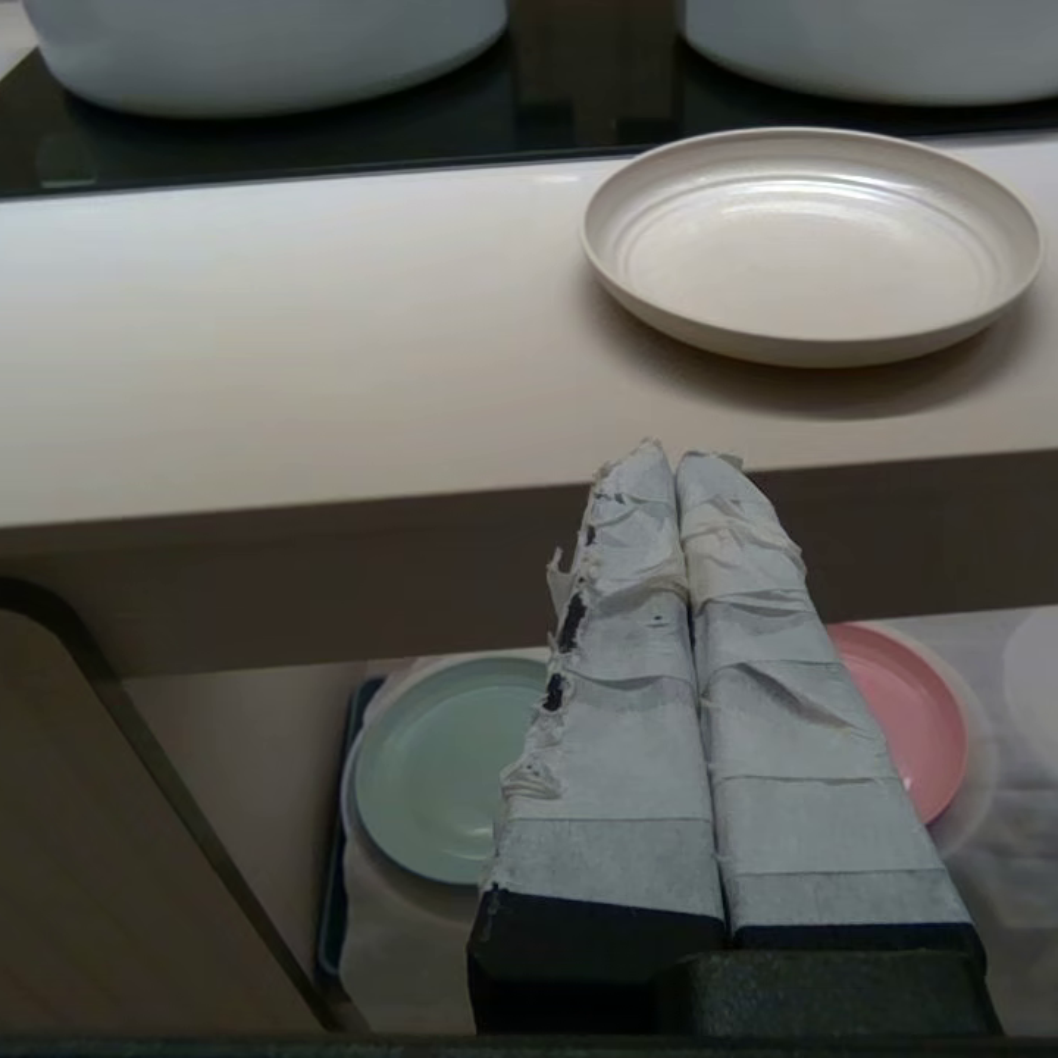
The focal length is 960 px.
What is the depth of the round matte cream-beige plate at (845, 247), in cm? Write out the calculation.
Real span: about 19.5 cm
Endpoints: (585, 247), (1042, 247)
Span in pixels = 1042 - 585 = 457 px
Distance from the camera = focal length * real span / span in pixels = 960 * 19.5 / 457 = 41.0 cm
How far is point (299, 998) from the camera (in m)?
0.627
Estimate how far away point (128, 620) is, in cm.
37.8
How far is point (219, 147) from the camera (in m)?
0.560
